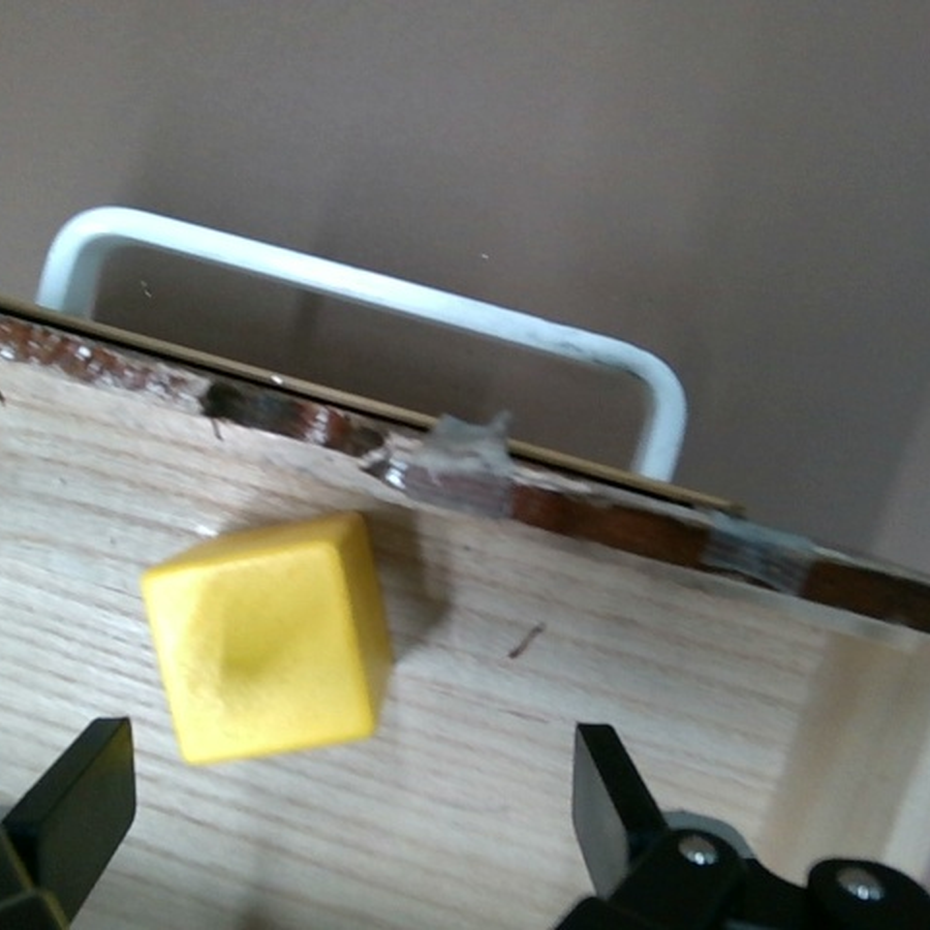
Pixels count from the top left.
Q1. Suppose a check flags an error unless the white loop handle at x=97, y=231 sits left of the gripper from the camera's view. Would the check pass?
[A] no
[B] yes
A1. [B] yes

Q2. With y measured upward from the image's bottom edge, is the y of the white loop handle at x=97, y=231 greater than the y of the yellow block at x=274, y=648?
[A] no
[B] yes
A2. [B] yes

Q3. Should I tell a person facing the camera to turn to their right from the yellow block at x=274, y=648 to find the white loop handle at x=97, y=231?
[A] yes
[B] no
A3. [A] yes

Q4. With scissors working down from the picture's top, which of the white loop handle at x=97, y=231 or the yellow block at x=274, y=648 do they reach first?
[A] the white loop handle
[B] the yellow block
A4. [A] the white loop handle

